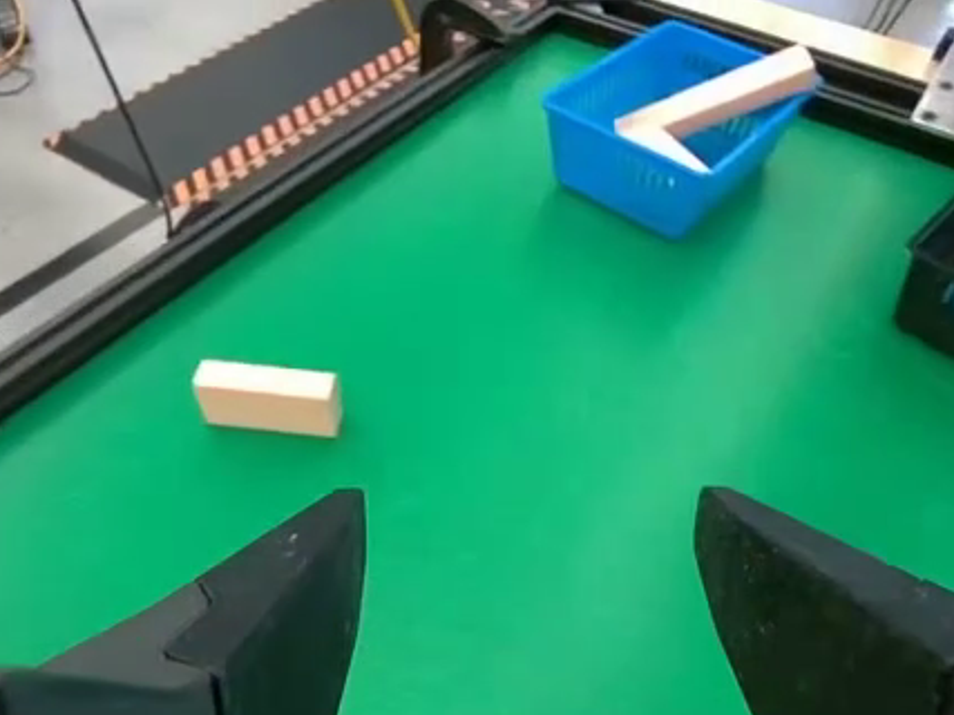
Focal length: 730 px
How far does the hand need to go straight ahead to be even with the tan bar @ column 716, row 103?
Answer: Roughly 383 millimetres.
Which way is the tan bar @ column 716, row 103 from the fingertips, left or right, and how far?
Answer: Right: 143 millimetres.
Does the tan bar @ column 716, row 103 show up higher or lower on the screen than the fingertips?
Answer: Higher.
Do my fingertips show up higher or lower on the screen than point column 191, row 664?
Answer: Higher.
